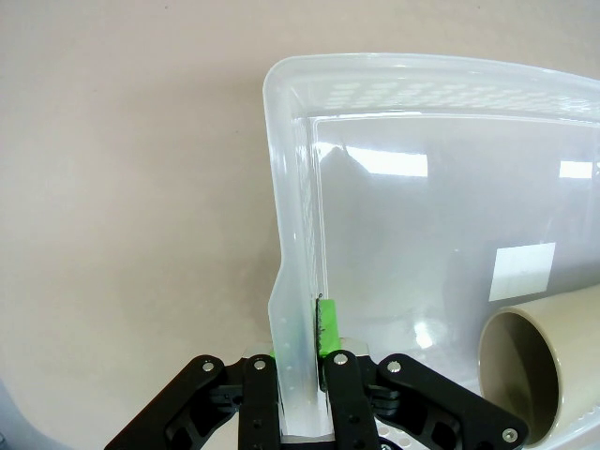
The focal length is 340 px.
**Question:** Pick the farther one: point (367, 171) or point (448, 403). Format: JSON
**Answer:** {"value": "point (367, 171)"}

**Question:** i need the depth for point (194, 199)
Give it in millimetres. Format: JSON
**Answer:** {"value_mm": 194}

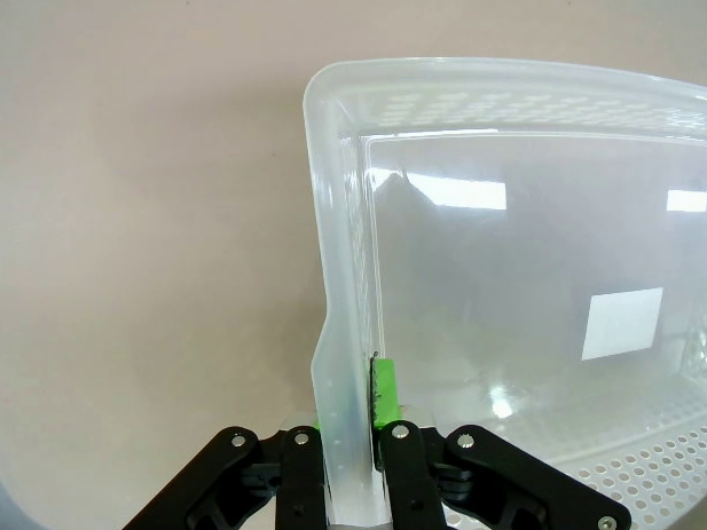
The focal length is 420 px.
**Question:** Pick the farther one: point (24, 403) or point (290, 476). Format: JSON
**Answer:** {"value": "point (24, 403)"}

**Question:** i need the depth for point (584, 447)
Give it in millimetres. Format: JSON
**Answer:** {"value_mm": 216}

